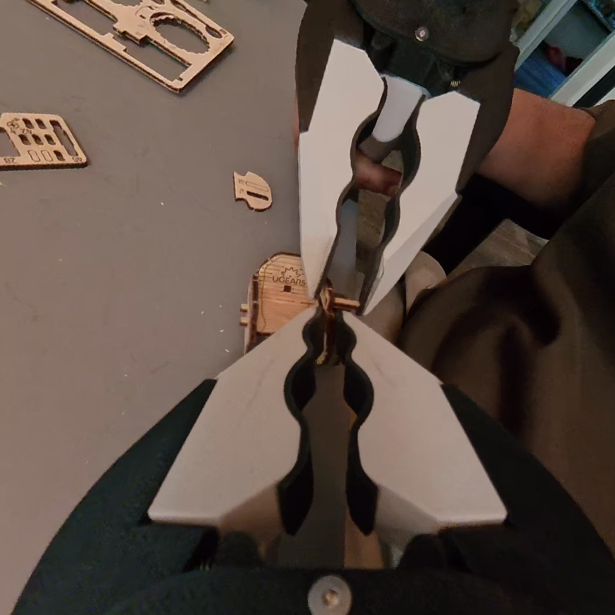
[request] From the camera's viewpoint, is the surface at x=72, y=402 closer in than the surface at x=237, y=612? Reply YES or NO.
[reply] NO
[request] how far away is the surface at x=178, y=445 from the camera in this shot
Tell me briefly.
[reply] It's about 0.077 m away.
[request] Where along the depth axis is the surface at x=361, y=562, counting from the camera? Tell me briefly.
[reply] Roughly 0.142 m from the viewpoint.
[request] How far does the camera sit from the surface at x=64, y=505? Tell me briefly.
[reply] About 0.116 m from the camera.
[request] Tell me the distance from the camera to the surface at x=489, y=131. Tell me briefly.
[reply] About 0.162 m from the camera.
